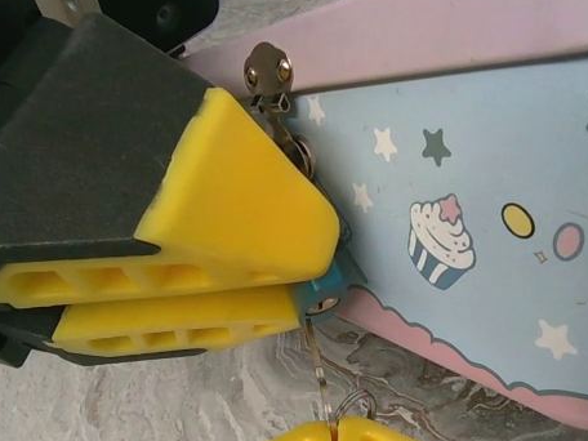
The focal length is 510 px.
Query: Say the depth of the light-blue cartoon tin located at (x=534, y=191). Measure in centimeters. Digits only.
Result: 7.8
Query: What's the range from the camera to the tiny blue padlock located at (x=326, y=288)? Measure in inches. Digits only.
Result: 4.2
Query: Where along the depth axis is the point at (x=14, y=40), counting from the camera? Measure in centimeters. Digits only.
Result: 10.1
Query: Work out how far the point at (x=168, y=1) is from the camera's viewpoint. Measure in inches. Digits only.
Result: 5.8
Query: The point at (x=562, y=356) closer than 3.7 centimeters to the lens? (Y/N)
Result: N.
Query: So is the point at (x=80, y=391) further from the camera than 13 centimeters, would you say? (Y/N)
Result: Y.
